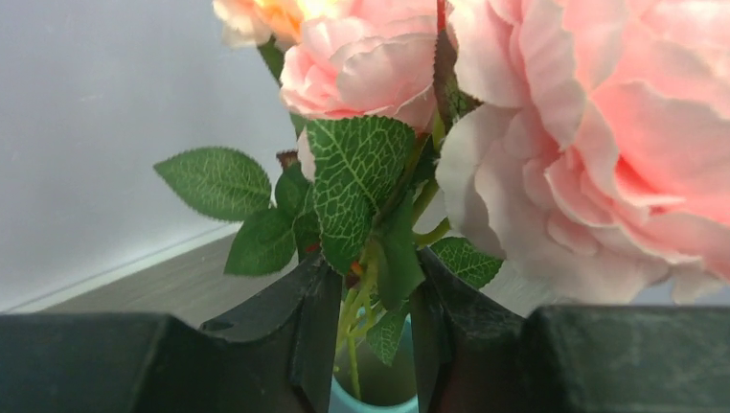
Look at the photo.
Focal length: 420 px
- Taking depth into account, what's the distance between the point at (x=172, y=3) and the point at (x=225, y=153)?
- Roughly 24.5 centimetres.
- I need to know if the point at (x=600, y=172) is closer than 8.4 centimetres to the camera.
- yes
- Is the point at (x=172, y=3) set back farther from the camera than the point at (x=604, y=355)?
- yes
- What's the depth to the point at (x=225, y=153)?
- The point at (x=225, y=153) sits about 20.3 centimetres away.
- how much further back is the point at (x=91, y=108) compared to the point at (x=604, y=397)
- Roughly 35.0 centimetres.
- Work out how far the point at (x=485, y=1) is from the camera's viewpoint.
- I'd estimate 7.5 centimetres.
